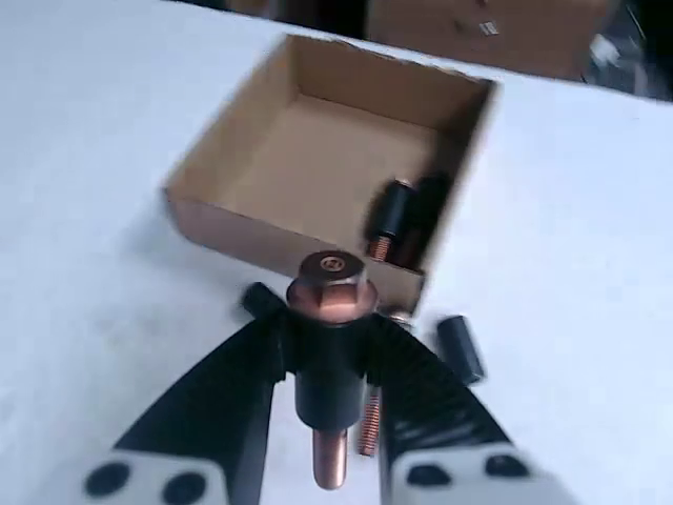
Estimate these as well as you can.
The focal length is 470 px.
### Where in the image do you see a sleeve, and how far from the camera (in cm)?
<327, 380>, 12.9 cm

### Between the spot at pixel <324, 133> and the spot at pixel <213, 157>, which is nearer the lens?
The spot at pixel <213, 157> is closest.

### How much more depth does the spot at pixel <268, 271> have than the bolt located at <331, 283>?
That's about 17.0 cm.

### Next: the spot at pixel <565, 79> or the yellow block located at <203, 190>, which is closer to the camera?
I can't tell, because I don't see any yellow block.

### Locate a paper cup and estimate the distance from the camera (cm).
There isn't a paper cup in this view.

